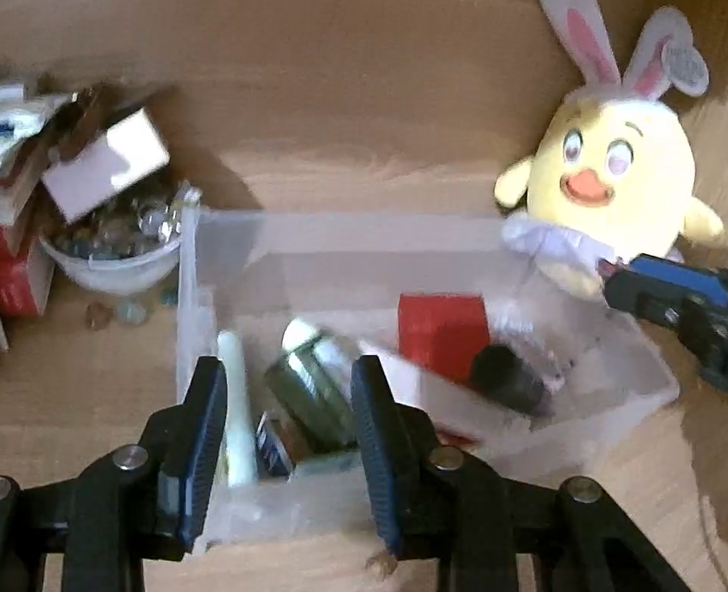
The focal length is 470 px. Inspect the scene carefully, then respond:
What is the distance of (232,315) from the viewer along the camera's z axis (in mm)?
294

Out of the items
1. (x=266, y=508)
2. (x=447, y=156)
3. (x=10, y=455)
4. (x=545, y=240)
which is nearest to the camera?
(x=266, y=508)

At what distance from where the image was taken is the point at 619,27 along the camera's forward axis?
35.2 centimetres

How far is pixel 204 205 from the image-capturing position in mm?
343

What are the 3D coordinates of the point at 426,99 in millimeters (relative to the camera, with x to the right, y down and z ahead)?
(55, -156, 350)

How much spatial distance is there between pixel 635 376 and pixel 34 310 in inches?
14.57

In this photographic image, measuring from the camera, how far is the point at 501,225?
1.020ft

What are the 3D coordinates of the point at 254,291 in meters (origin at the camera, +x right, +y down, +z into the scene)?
(-0.069, -0.003, 0.290)

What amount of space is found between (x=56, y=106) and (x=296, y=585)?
26.9 centimetres

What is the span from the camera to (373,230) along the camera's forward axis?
11.00 inches

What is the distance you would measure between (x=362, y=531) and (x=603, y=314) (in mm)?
200

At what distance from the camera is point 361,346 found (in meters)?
0.264

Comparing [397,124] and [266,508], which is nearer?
[266,508]

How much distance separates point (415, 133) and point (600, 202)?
162mm

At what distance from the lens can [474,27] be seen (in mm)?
318

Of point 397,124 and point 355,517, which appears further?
point 397,124

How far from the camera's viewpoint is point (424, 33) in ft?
1.015

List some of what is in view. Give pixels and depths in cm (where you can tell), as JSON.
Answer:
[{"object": "yellow bunny-eared chick plush", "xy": [603, 195], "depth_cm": 31.7}, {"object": "green bottle", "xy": [309, 392], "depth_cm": 21.0}, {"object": "red box", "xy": [442, 328], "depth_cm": 28.1}, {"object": "clear plastic bin", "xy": [646, 392]}, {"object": "black cap", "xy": [505, 377], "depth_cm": 22.0}]
